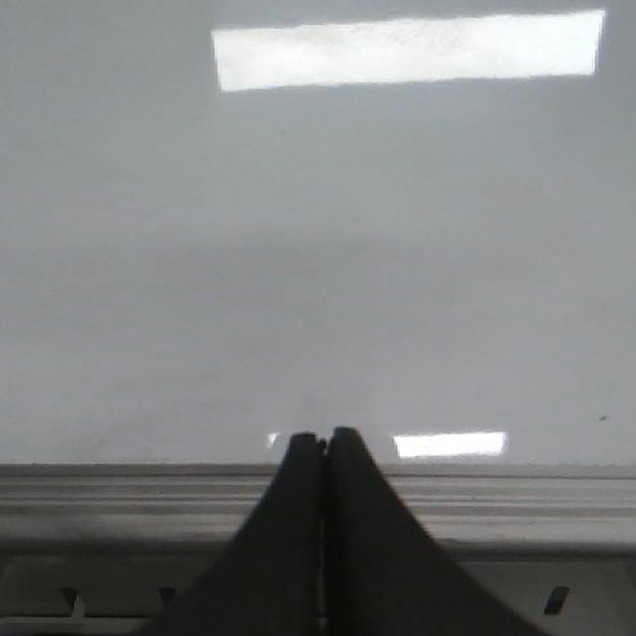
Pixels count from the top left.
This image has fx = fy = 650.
In the photo, the frame strip located at column 591, row 497 is found to the right of the gripper.
Projected onto the approach axis, the distance from the fingertips to the frame strip located at column 591, row 497 comes to 0.034 metres.
